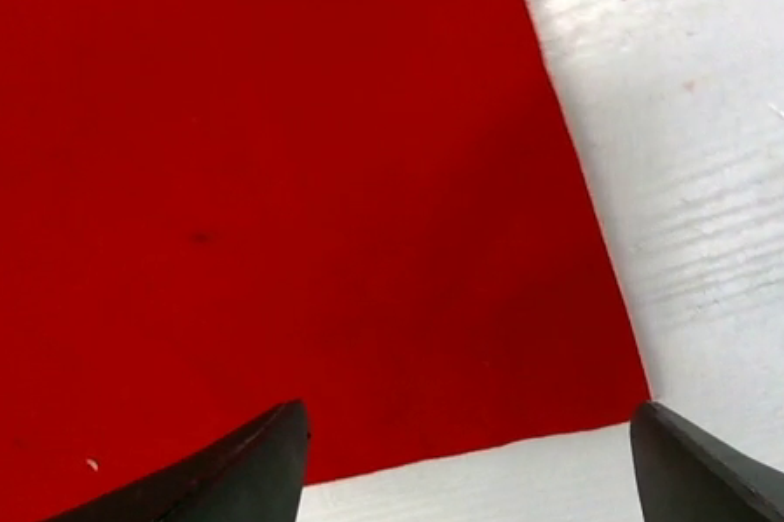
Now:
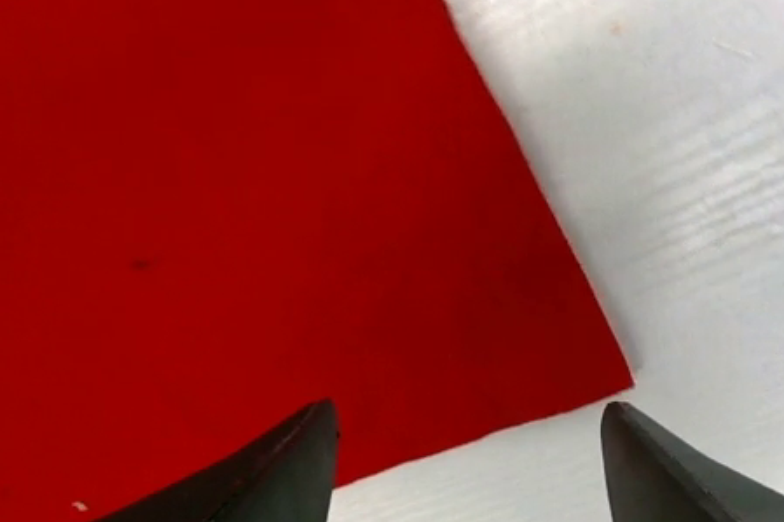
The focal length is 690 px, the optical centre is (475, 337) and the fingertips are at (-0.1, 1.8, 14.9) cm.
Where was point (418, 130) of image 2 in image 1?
[492, 150]
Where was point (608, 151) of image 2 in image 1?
[664, 194]
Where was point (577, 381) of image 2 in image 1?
[600, 401]
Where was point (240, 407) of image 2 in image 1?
[271, 388]
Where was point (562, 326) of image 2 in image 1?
[595, 348]
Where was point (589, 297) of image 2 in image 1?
[624, 322]
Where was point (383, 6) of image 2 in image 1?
[479, 32]
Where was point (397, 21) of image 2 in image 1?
[489, 48]
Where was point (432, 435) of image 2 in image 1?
[452, 437]
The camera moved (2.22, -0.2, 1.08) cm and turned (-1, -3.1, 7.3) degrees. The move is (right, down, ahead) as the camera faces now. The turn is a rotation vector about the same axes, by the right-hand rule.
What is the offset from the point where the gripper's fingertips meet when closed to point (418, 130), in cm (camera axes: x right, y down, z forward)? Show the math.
Same point in image 1: (492, 150)
Lens distortion: small
Corrected for the turn = (492, 150) rotated by (1, 3.1, -7.3) degrees = (505, 134)
Shift in x = 505 - 418 = 87 px
Pixels from centre = 505 - 475 = 30 px
Depth = (focal length · move right - pixels from centre · move ahead) / shift = (690 · 2.22 - 30 · 1.08) / 87 = (1531.8 - 32.4) / 87 = 1499.4 / 87 = 17.2 cm
Right of the camera = (x - centre x) · depth / focal length = (418 - 475) · 17.2 / 690 = -1.4 cm
Down from the camera = (y - centre y) · depth / focal length = (130 - 337) · 17.2 / 690 = -5.2 cm
Offset = (right, down, depth) - fingertips = (-1.4, -5.2, 17.2) - (-0.1, 1.8, 14.9) = (-1.3, -7.0, 2.3) cm
Would the fingertips close on that exact spot? no
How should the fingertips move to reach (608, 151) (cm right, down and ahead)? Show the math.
Same point in image 1: (664, 194)
Lens distortion: small
Corrected for the turn = (664, 194) rotated by (1, 3.1, -7.3) degrees = (685, 153)
Shift in x = 685 - 608 = 77 px
Pixels from centre = 685 - 475 = 210 px
Depth = (focal length · move right - pixels from centre · move ahead) / shift = (690 · 2.22 - 210 · 1.08) / 77 = (1531.8 - 226.8) / 77 = 1305 / 77 = 16.9 cm
Right of the camera = (x - centre x) · depth / focal length = (608 - 475) · 16.9 / 690 = 3.3 cm
Down from the camera = (y - centre y) · depth / focal length = (151 - 337) · 16.9 / 690 = -4.6 cm
Offset = (right, down, depth) - fingertips = (3.3, -4.6, 16.9) - (-0.1, 1.8, 14.9) = (3.4, -6.4, 2.0) cm
Would the fingertips close on that exact spot? no
